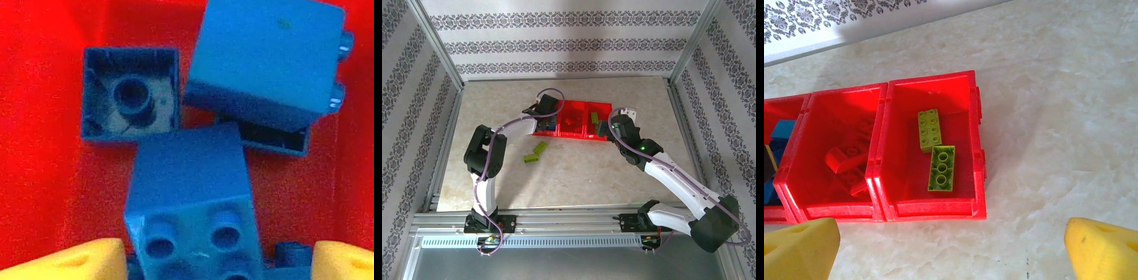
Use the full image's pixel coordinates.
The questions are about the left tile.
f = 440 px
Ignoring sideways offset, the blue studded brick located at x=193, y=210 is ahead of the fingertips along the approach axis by 13 millimetres.
